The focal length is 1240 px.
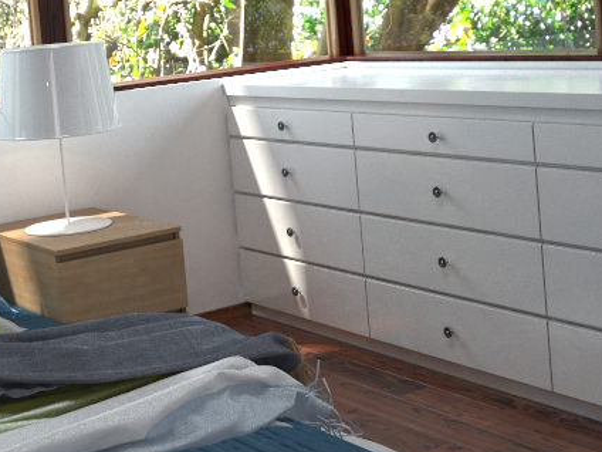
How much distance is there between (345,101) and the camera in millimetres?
4075

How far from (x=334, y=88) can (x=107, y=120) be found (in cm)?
77

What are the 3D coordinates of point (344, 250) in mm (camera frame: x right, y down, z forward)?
(140, 77, 4196)

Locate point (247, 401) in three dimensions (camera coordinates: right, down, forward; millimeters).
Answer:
(-116, 366, 2698)

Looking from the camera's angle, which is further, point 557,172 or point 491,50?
point 491,50

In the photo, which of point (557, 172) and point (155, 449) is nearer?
point (155, 449)

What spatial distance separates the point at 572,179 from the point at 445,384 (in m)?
0.83

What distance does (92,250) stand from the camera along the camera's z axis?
3.70 metres

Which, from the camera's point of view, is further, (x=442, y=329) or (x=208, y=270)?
(x=208, y=270)

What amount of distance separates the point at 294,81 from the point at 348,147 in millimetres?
471

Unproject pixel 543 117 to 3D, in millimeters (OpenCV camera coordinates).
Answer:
(649, -297, 3399)

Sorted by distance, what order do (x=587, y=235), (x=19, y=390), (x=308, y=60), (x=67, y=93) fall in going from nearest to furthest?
(x=19, y=390)
(x=587, y=235)
(x=67, y=93)
(x=308, y=60)

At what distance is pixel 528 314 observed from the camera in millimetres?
3575

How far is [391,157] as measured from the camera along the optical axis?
391 centimetres

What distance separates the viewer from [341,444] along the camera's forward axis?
2584 mm

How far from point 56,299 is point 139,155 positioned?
36.6 inches

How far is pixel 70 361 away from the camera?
2783 millimetres

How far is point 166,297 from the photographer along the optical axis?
3845mm

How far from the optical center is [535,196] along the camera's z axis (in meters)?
3.45

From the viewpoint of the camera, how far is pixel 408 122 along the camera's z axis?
382 cm

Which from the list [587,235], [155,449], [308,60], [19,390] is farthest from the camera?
[308,60]

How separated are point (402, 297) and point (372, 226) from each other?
24 centimetres

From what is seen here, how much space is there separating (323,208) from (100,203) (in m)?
0.79
